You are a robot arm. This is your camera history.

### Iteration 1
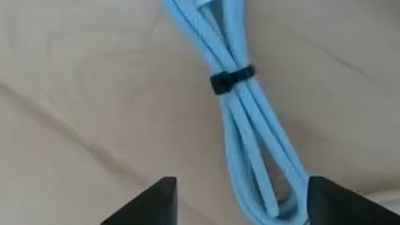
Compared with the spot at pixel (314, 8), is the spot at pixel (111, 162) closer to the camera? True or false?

False.


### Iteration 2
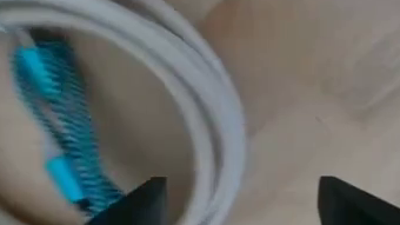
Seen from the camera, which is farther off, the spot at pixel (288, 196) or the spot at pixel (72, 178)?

spot at pixel (288, 196)

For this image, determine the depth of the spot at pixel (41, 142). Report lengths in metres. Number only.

0.151

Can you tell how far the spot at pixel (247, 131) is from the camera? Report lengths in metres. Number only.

0.154


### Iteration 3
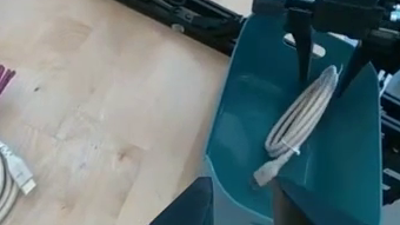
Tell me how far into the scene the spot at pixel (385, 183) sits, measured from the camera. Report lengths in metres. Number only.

0.675

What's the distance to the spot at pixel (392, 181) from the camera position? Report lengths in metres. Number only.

0.666

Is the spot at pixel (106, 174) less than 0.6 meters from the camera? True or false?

True.

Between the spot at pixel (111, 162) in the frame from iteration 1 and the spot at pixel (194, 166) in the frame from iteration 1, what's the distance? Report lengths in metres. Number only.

0.034

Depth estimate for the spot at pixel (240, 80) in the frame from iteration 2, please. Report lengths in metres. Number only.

0.144

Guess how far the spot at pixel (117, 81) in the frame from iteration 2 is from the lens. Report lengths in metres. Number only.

0.142

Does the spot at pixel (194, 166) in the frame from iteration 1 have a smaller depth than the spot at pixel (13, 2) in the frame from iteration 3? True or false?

True.

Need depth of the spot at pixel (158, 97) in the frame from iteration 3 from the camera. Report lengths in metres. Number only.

0.507

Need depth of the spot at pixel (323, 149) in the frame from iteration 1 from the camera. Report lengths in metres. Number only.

0.134

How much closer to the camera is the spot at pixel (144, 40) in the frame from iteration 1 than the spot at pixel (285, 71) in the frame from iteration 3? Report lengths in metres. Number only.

0.408

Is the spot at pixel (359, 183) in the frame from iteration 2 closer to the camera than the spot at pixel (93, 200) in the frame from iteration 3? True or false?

True.

